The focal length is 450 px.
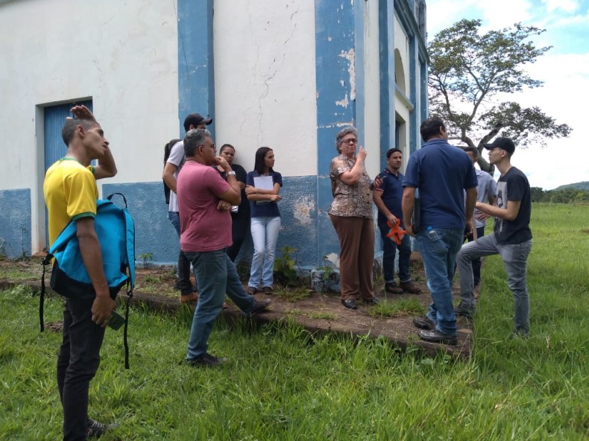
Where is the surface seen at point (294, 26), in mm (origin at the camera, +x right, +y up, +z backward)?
(-4, 2301, -5285)

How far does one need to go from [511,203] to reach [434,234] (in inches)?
32.4

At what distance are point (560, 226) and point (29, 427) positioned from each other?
1528 cm

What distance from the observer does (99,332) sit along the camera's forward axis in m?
2.34

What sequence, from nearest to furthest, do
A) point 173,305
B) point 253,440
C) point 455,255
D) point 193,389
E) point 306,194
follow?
point 253,440 → point 193,389 → point 455,255 → point 173,305 → point 306,194

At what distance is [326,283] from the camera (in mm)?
4993

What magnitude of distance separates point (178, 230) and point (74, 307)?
2416 millimetres

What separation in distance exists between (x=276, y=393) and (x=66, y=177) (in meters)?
1.78

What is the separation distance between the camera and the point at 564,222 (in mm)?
15688

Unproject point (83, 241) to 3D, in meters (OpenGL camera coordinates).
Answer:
(-1.02, -0.10, -2.16)

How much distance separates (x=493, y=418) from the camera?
2461 millimetres

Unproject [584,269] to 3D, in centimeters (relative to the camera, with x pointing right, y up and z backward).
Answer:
(434, -73, -669)

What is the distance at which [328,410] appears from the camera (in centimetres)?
258

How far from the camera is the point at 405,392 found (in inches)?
109

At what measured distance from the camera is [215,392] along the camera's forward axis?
2.87 meters

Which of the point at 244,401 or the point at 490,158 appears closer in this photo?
the point at 244,401

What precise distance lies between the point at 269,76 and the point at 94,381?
12.7 feet

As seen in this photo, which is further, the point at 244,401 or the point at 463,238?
the point at 463,238

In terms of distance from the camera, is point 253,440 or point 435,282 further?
point 435,282

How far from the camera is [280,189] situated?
5.37m

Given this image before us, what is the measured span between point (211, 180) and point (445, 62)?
73.3ft

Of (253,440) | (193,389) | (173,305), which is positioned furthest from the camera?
(173,305)

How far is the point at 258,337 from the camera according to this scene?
3.74 m
